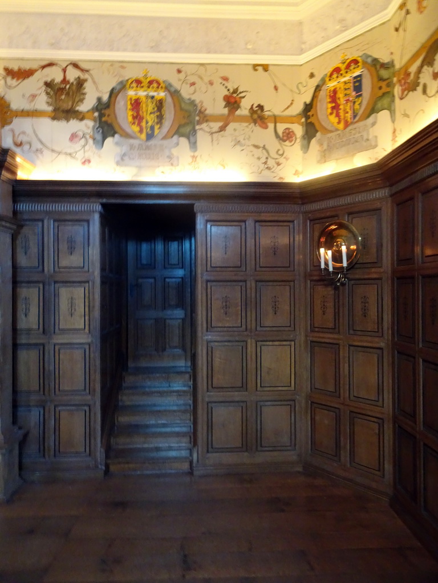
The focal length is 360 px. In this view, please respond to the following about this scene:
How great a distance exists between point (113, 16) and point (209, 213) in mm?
1973

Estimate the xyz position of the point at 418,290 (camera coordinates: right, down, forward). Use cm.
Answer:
(136, -1, 248)

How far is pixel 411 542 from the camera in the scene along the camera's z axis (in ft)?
7.95

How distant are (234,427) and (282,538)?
102 cm

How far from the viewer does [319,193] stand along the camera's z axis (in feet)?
10.4

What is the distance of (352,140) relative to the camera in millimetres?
3084

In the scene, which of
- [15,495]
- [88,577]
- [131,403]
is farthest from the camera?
[131,403]

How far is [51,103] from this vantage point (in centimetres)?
327

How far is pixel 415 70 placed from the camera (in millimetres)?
2615

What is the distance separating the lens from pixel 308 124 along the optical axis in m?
3.34

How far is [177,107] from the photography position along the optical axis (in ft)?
10.9

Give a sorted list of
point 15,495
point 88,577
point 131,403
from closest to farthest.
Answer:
point 88,577
point 15,495
point 131,403

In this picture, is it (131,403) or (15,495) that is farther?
(131,403)

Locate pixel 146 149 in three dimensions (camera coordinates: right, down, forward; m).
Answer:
(-0.66, -1.30, 3.32)

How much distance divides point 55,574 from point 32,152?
322cm

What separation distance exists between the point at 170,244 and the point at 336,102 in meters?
2.32

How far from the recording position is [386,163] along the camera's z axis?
2.64 metres

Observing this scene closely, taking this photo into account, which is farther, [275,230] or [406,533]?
[275,230]

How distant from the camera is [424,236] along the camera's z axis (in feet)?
8.02

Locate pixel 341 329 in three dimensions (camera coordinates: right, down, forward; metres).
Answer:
(1.05, 0.33, 3.11)

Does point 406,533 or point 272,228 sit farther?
point 272,228

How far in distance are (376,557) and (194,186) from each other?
3.00 meters

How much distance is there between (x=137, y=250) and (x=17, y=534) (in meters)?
2.92
